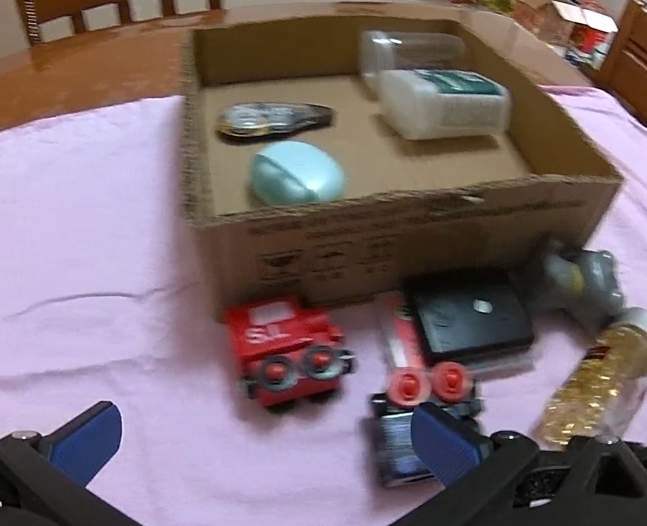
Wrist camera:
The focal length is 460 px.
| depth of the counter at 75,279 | 0.25m. |
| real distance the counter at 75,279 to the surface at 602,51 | 2.07m. |
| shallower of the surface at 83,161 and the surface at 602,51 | The surface at 83,161. |
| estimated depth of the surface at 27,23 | 0.59m. |
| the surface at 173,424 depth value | 0.20m. |
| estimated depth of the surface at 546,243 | 0.24m. |
